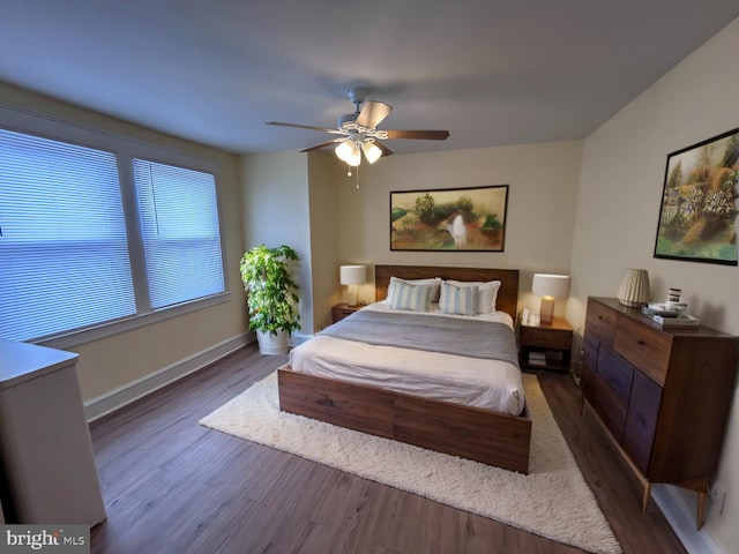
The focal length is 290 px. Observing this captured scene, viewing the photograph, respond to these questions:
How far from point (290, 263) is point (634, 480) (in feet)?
12.2

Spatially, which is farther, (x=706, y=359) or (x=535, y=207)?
(x=535, y=207)

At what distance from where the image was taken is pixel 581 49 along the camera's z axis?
5.38 ft

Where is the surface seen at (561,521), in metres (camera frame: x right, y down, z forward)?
(1.04, 1.32, 1.58)

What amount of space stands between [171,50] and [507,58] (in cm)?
193

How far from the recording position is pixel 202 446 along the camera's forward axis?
2178 millimetres

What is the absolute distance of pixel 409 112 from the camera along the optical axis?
250 cm

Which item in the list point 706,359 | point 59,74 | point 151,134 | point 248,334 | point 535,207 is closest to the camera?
point 706,359

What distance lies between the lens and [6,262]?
2.01 meters

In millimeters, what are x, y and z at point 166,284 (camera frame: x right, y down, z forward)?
(-2154, 80, 3105)

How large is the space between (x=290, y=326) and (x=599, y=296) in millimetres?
3399

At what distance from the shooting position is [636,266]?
2.21 metres

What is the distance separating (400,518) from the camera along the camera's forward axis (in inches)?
63.4

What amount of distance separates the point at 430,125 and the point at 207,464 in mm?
3315

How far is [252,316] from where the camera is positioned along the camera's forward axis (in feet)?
12.8

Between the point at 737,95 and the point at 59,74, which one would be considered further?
the point at 59,74

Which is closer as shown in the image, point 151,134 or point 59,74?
point 59,74

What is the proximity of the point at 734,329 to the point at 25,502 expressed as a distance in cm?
340

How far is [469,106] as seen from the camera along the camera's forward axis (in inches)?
94.3

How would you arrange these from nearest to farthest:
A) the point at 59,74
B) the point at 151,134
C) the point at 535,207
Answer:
the point at 59,74 → the point at 151,134 → the point at 535,207

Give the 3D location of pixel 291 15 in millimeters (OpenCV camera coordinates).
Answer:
(-371, -1245, 1391)

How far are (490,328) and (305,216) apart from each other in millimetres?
2530

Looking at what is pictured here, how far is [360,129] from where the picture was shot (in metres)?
2.01
